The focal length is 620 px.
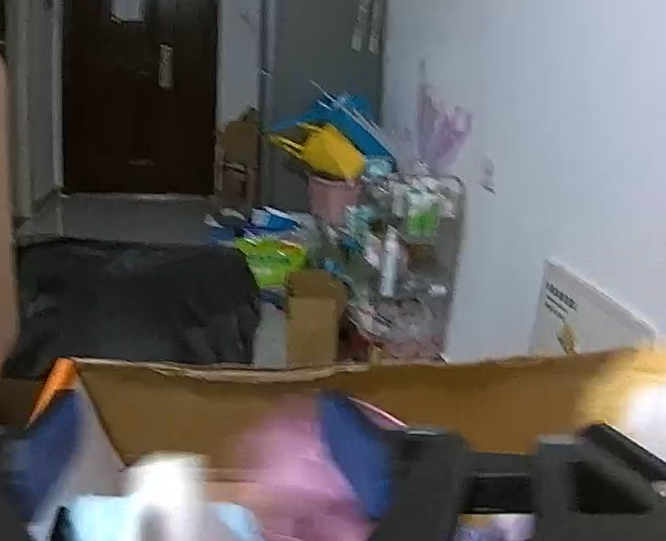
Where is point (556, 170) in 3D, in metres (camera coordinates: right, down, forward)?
(0.535, -0.226, 1.385)

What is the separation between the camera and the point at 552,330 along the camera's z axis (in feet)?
4.43

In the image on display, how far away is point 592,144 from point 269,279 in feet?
4.68

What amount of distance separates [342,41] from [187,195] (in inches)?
87.79

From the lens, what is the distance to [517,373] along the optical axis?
33.2cm

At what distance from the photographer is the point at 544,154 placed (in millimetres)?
1446

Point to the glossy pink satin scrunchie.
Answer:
(293, 494)

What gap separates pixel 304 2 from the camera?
2.65m

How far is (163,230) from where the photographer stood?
147.26 inches

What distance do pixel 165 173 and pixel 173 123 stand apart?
39.2 centimetres

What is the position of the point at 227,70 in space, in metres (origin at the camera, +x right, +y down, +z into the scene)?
(-0.742, -1.473, 4.355)

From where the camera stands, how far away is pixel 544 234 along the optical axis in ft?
4.75

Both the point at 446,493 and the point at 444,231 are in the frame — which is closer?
the point at 446,493

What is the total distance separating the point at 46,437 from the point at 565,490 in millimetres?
85

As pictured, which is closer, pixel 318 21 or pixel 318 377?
pixel 318 377

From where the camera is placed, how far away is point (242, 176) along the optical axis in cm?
413.1

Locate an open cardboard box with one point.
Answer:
(372, 392)

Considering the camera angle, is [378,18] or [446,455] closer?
[446,455]

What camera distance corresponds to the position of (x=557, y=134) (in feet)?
4.53
